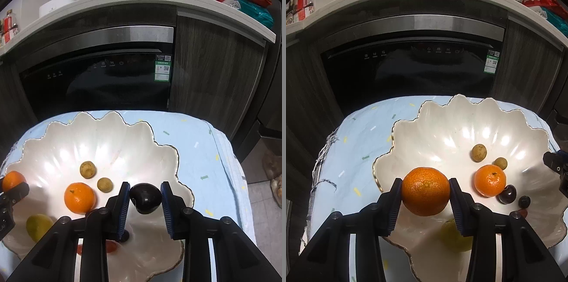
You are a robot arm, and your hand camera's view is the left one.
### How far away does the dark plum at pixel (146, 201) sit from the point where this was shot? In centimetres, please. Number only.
9.8

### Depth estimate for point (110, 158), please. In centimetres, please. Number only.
22.0

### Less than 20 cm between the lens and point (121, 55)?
no

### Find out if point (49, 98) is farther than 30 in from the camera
no

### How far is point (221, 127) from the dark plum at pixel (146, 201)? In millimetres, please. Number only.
515

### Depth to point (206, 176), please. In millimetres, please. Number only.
201

